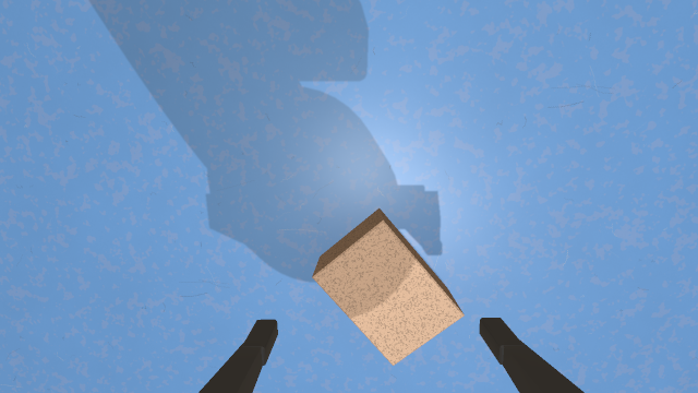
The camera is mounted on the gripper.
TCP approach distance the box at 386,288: 25 millimetres
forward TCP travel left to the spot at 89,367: 57 millimetres
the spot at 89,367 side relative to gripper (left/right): Left
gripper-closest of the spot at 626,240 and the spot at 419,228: The spot at 419,228
